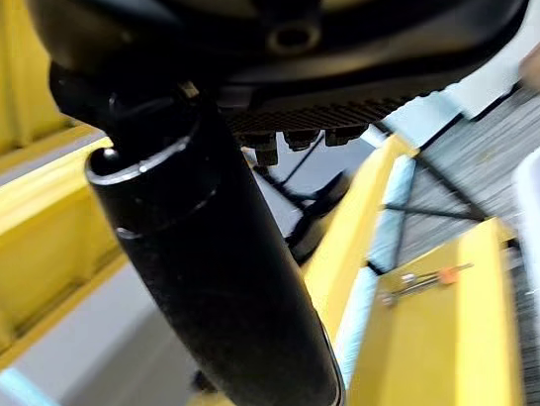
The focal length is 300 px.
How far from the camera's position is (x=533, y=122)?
133.6 centimetres

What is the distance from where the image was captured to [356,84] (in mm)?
63

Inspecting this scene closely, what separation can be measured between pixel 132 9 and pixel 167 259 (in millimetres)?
42

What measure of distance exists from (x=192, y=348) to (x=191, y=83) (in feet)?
0.189

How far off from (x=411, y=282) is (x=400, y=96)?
1.011 meters

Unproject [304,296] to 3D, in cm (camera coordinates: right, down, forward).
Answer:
(0.9, 2.4, 7.6)

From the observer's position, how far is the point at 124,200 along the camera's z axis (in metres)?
0.053

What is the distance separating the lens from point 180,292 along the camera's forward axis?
6.0 centimetres

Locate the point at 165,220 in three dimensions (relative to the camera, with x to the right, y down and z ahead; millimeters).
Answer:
(-19, 3, 54)

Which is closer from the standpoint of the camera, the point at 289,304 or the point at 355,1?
the point at 355,1

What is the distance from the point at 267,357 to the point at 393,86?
0.067m

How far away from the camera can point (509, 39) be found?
58 mm

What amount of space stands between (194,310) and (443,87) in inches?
2.85

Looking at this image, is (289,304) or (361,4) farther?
(289,304)

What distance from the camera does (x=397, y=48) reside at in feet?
0.183

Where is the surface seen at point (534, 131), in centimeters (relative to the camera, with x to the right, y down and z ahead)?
(112.0, -30.3, 128.3)

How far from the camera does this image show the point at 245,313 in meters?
0.063

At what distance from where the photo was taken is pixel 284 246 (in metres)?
0.073

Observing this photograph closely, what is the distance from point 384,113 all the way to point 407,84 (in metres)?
0.014

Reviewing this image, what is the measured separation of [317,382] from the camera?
0.077 metres
